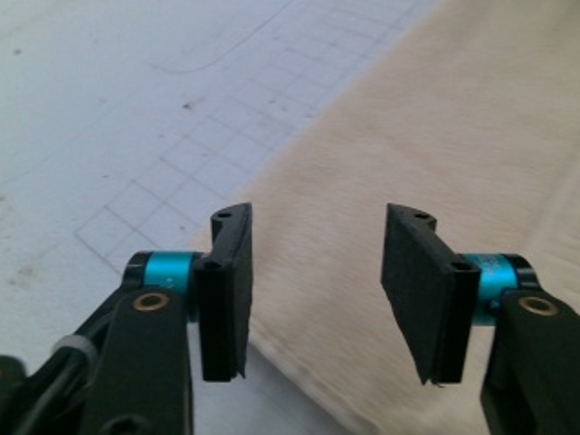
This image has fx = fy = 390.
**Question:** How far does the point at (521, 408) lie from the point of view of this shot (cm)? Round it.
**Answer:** 7 centimeters

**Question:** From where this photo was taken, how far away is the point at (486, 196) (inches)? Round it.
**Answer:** 8 inches

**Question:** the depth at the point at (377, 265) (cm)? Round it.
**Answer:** 17 centimeters

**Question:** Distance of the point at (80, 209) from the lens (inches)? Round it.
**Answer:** 8 inches

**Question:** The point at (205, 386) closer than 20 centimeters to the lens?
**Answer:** yes

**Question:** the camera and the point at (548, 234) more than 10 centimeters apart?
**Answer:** yes

